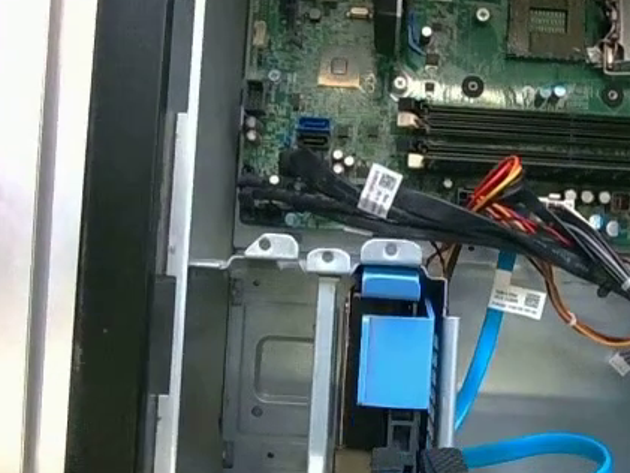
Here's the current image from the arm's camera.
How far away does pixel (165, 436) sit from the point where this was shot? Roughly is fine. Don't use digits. Sixteen centimetres
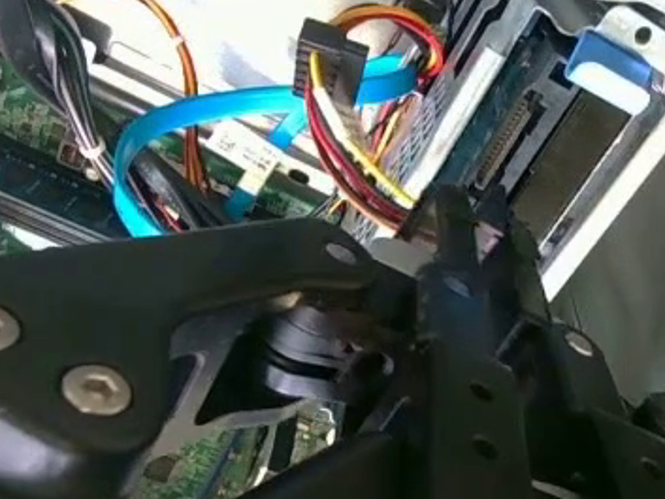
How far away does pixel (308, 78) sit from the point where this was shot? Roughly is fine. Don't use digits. Sixteen centimetres
